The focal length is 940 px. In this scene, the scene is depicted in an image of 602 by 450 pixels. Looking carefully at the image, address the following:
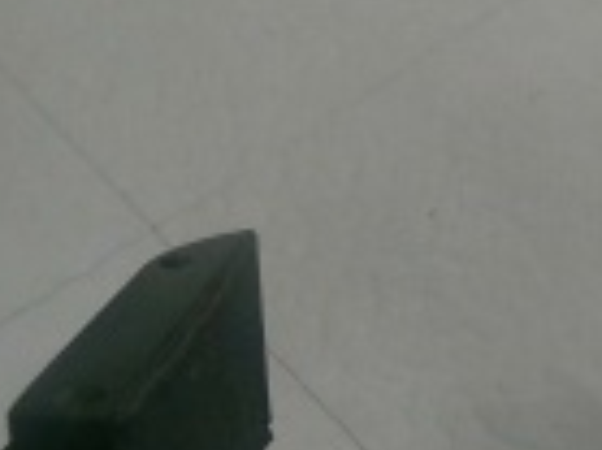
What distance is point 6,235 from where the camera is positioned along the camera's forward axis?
149 mm

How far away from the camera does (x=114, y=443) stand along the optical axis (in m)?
0.070

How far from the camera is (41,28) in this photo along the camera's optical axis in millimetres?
173

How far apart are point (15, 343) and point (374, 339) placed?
49 mm

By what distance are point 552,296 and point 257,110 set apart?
5.8cm

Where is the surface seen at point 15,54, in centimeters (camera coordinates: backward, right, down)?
(-17.0, -4.7, -2.9)

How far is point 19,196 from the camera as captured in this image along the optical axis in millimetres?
153

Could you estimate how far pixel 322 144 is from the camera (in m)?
0.157

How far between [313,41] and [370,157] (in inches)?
1.09

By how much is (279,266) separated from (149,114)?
0.037 meters

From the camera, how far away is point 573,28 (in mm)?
170

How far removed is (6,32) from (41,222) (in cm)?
4.1

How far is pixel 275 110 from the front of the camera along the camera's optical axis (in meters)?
0.161

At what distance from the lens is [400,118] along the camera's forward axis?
15.9 cm

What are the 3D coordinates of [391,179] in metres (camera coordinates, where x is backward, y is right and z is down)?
(-0.152, 0.015, -0.007)

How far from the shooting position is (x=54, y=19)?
17.5 cm

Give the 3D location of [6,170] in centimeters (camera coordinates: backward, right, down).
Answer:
(-15.6, -4.4, -0.8)
